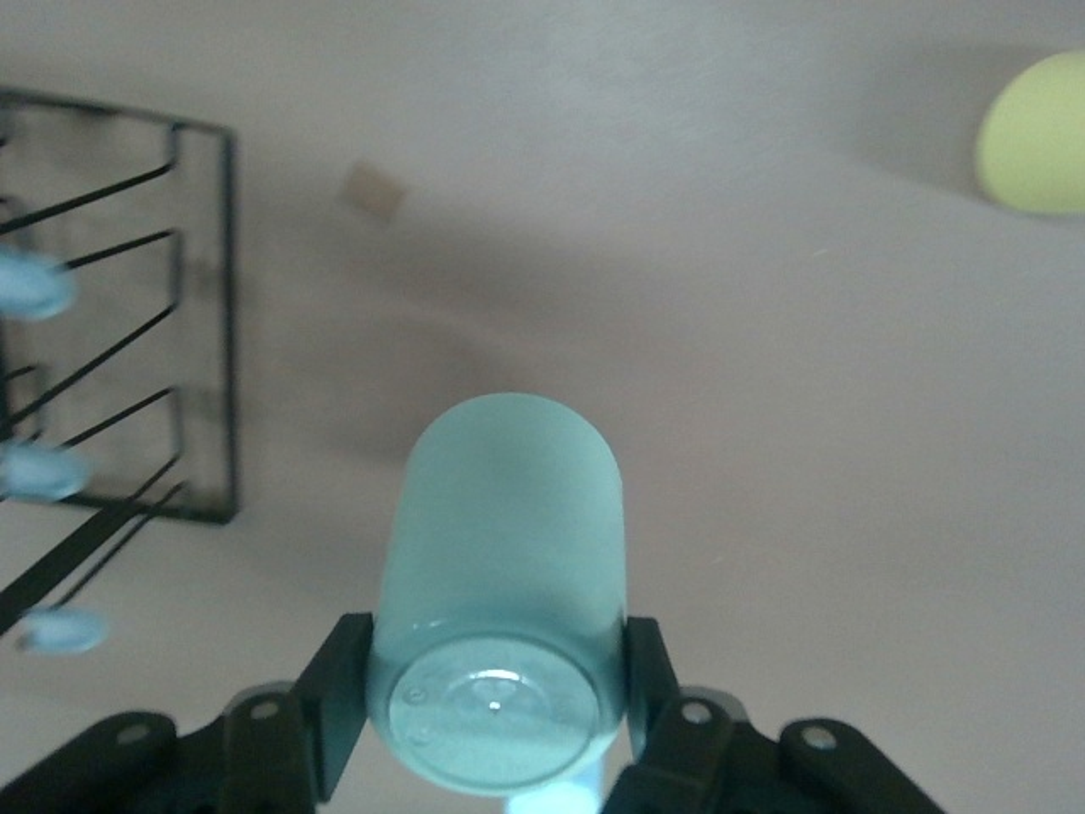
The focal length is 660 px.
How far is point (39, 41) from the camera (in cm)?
30.7
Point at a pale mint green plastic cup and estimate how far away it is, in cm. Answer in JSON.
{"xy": [495, 687], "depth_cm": 13.2}
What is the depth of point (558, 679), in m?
0.131
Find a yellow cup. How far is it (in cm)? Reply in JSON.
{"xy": [1029, 144], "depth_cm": 30.6}
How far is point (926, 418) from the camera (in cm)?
39.0
